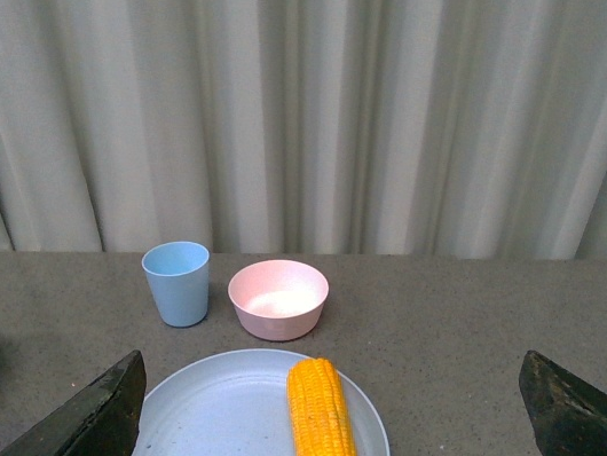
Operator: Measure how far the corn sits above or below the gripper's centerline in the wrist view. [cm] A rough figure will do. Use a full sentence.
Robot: According to the wrist camera, the corn sits relative to the claw's center line at 22 cm down.
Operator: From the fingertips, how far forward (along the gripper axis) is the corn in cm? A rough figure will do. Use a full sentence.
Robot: Along the gripper's pointing direction, the corn lies ahead of the fingertips by 19 cm.
